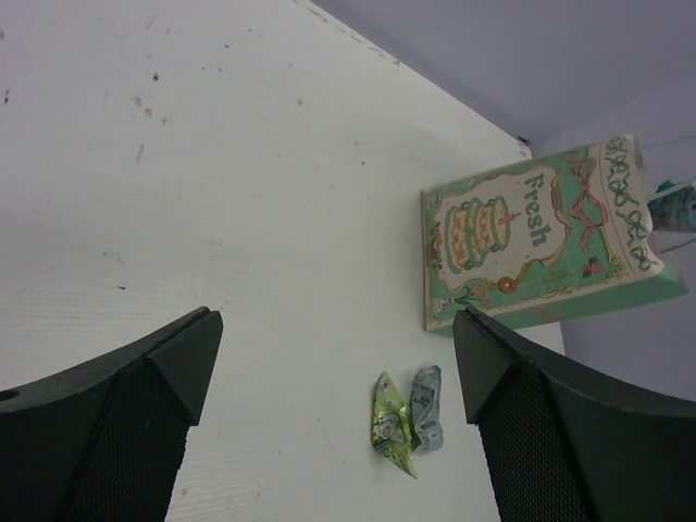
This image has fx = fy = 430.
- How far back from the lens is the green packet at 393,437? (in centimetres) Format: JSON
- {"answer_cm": 43.6}
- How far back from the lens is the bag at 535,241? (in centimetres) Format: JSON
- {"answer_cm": 45.2}
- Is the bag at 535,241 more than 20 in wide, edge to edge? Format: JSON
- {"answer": false}
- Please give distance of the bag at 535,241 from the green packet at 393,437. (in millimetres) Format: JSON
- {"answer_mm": 255}
